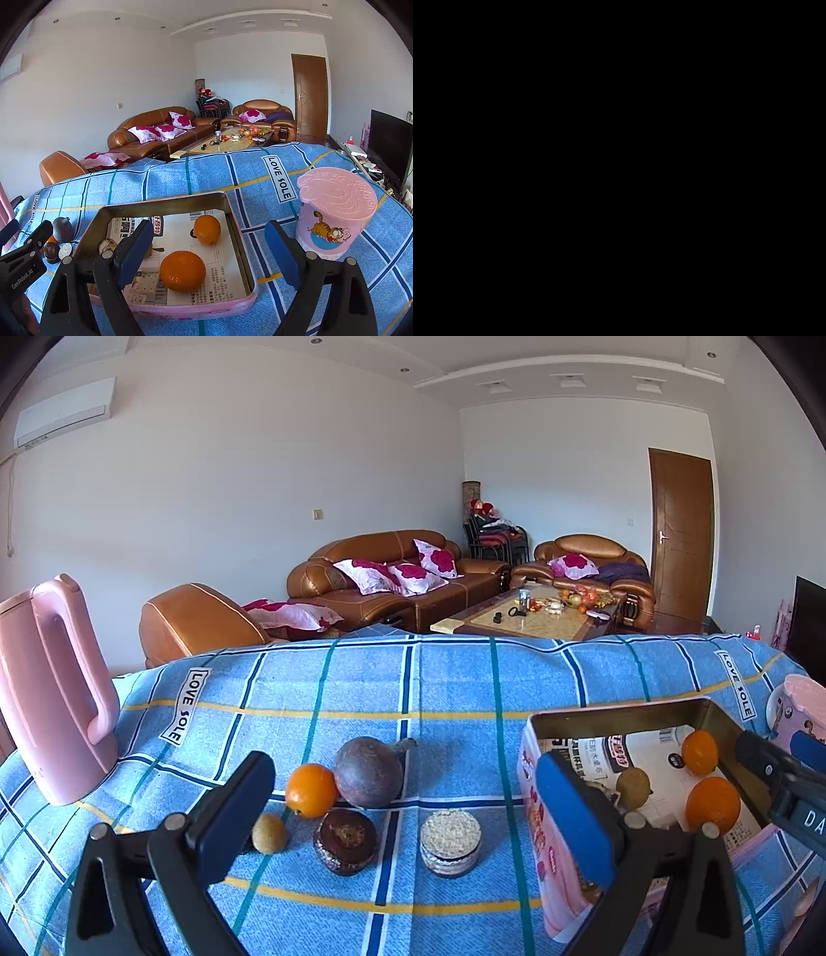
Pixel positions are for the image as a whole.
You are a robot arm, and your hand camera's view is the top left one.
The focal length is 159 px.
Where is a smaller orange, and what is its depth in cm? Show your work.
Pixel: (207, 229)
Opposite edges: (201, 243), (212, 215)
Apparent size = sqrt((212 - 201)^2 + (243 - 215)^2) = 30 px
Physical size ≈ 3.7 cm
Distance from the camera = focal length * physical size / apparent size = 159 * 3.7 / 30 = 19.6 cm
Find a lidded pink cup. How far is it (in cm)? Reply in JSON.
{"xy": [336, 212], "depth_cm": 10.5}
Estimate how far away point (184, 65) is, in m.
3.28
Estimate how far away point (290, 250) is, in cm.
7.0
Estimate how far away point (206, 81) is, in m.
3.74
